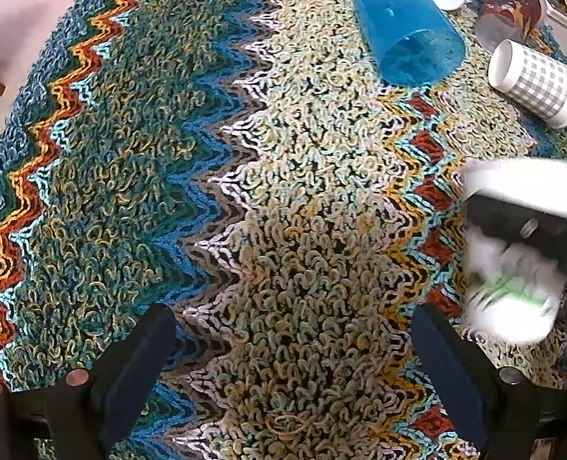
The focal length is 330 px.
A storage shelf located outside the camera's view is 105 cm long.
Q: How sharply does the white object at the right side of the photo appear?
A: It is noticeably blurred
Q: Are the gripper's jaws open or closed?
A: Open
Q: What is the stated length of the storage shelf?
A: The storage shelf is stated to be 105 cm long.
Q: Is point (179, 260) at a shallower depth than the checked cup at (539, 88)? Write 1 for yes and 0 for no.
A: 1
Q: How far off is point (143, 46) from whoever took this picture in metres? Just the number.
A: 0.209
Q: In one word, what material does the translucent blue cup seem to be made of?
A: Plastic
